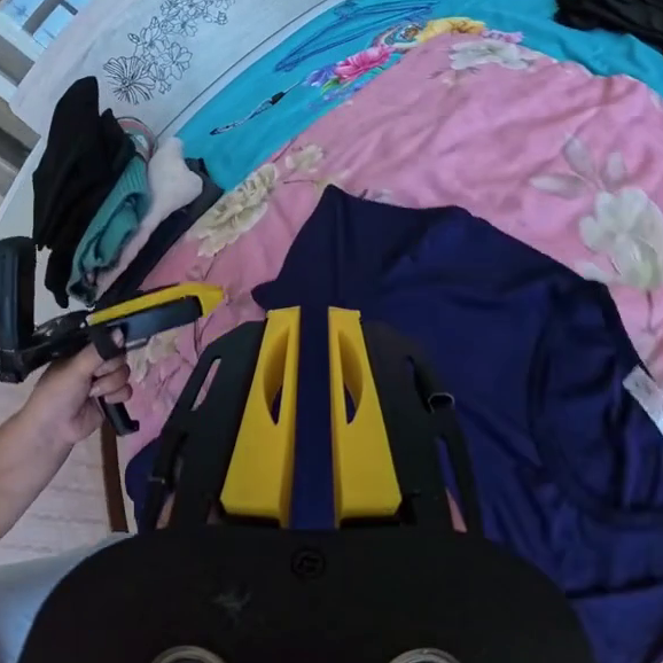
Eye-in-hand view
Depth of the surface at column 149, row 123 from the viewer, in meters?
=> About 0.665m
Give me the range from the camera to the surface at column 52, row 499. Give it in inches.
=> About 32.4in
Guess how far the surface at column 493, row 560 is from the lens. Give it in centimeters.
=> About 4.6cm
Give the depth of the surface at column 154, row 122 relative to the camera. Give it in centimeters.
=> About 66.8cm
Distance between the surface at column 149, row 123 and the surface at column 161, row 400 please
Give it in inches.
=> About 30.1in
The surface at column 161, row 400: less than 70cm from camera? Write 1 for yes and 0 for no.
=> 1
